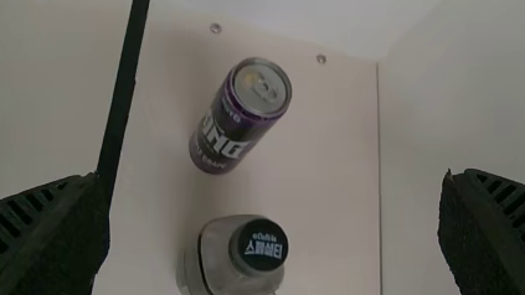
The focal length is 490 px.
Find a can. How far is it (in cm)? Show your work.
Pixel: (240, 114)
Edge pixels: (212, 101), (265, 133)
Apparent size = sqrt((265 - 212)^2 + (133 - 101)^2) = 62 px
Real size: about 5.3 cm
Distance = focal length * real size / apparent size = 490 * 5.3 / 62 = 41.9 cm
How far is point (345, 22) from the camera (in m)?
0.601
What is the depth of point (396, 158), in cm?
58.5
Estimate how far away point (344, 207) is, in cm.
57.2
